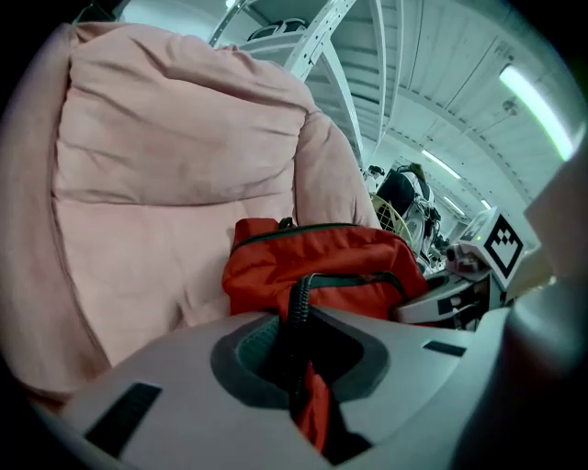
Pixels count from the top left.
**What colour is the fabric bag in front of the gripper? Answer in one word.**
Red

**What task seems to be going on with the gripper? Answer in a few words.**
Handling a zipped bag

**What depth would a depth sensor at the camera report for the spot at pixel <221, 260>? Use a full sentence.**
From the lens, the spot at pixel <221, 260> is about 17.1 centimetres away.

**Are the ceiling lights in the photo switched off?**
No, the ceiling lights are on.

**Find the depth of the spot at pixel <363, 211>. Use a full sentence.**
From the look of it, the spot at pixel <363, 211> is 27.6 centimetres from the camera.

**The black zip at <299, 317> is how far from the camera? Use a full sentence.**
The camera is separated from the black zip at <299, 317> by 8.8 centimetres.

